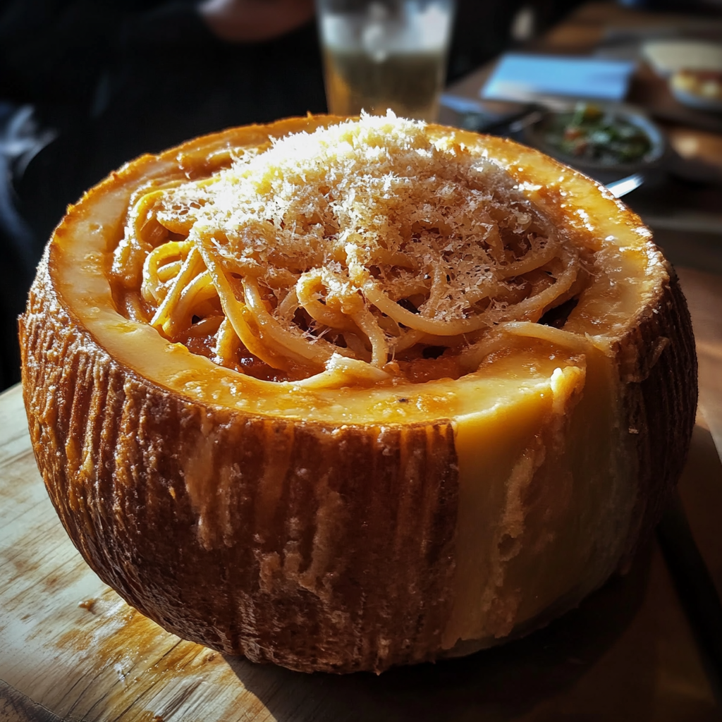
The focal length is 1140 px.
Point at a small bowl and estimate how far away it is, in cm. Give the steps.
Pixel: (606, 164)
Opposite edges: (523, 132), (666, 150)
Size in pixels = sqrt((666 - 523)^2 + (150 - 132)^2) = 144 px
Real size ≈ 12.1 cm
Depth = focal length * real size / size in pixels = 1140 * 12.1 / 144 = 95.8 cm
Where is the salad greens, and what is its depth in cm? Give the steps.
Pixel: (596, 136)
Opposite edges: (541, 125), (651, 146)
Size in pixels = sqrt((651 - 541)^2 + (146 - 125)^2) = 112 px
Real size ≈ 9.5 cm
Depth = focal length * real size / size in pixels = 1140 * 9.5 / 112 = 96.7 cm
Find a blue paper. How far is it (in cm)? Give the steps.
Pixel: (558, 77)
Opposite edges: (486, 82), (629, 76)
Size in pixels = sqrt((629 - 486)^2 + (82 - 76)^2) = 143 px
Real size ≈ 14.5 cm
Depth = focal length * real size / size in pixels = 1140 * 14.5 / 143 = 115.6 cm
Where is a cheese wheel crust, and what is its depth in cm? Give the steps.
Pixel: (303, 487)
Opposite edges: (46, 477), (662, 503)
Size in pixels = sqrt((662 - 46)^2 + (503 - 477)^2) = 617 px
Real size ≈ 26.6 cm
Depth = focal length * real size / size in pixels = 1140 * 26.6 / 617 = 49.1 cm
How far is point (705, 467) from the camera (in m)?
0.611
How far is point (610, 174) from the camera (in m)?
0.918
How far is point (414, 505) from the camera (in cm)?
47.9
